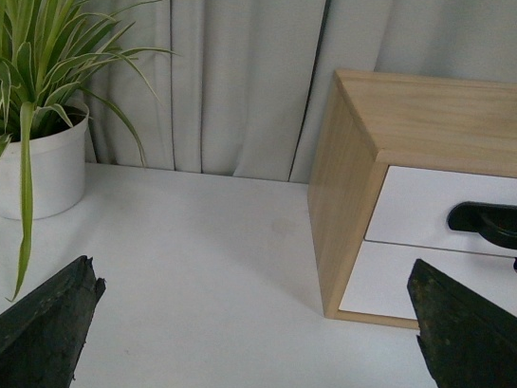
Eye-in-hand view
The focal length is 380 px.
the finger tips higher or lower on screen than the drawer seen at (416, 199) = lower
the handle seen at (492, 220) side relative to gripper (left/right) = right
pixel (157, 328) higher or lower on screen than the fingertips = lower
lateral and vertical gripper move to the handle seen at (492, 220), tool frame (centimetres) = right 21.8, down 10.1
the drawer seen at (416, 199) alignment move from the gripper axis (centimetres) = right 16.4, down 9.4
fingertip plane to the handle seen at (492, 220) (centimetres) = 17.7
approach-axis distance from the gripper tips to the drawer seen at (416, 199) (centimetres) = 20.0
